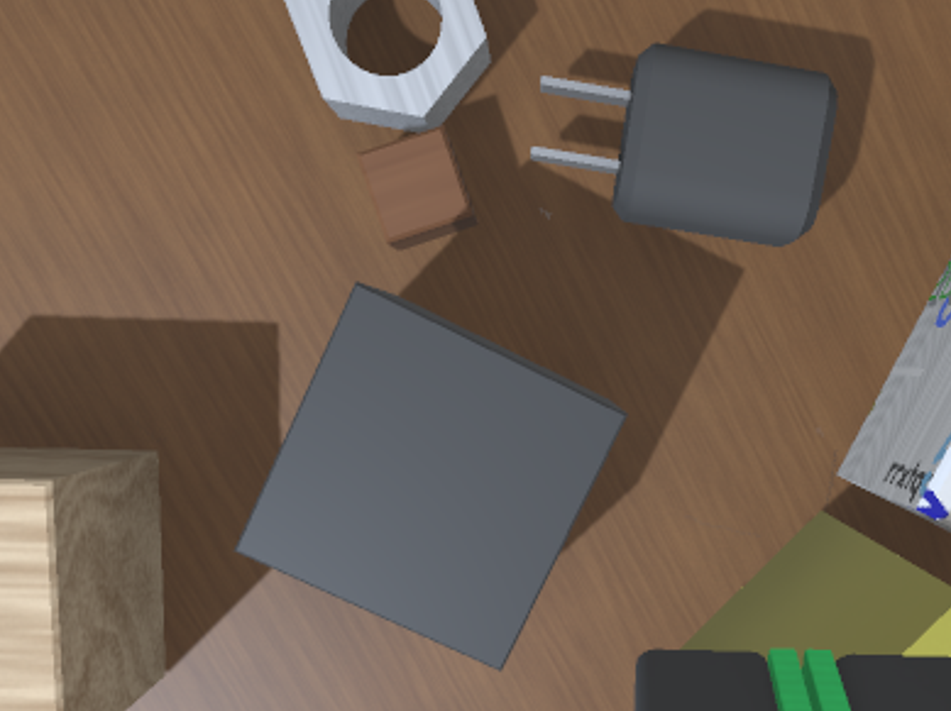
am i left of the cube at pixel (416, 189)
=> no
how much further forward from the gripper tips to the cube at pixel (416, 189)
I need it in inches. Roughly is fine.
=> 5 in
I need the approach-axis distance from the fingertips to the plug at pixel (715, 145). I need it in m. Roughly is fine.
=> 0.13 m
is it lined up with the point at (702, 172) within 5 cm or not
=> yes
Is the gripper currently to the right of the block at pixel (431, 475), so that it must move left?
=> yes
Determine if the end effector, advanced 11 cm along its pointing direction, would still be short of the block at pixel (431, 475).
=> no
